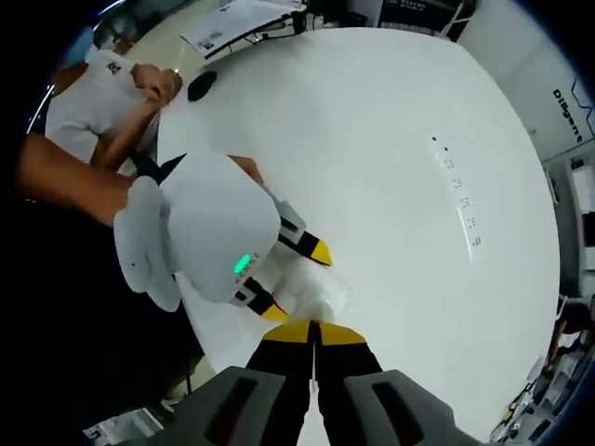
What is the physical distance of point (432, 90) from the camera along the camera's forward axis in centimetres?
34.1

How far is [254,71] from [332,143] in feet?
0.97

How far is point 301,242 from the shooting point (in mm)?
210

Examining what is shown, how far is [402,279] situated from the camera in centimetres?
30.8

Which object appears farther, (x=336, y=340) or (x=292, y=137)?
(x=292, y=137)

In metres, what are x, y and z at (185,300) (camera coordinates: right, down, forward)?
(-0.229, 0.137, 0.318)

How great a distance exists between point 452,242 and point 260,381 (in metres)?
0.40

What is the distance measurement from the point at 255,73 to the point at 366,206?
41.3cm

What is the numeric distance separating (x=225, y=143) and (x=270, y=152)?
9.9cm

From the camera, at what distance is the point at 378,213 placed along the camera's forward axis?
1.048 ft

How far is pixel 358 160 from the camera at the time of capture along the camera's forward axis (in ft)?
1.08

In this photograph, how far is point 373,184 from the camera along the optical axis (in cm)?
32.4

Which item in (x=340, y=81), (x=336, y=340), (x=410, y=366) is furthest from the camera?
(x=340, y=81)

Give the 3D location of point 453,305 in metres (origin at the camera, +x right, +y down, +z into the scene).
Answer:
(0.309, 0.154, 0.297)

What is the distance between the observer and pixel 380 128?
1.094 ft

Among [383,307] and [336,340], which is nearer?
[336,340]

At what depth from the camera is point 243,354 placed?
11.95 inches

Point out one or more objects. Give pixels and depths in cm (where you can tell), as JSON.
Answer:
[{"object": "bottle", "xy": [311, 290]}, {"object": "seated person", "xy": [102, 84]}, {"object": "black disc", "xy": [198, 85], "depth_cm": 34.9}]
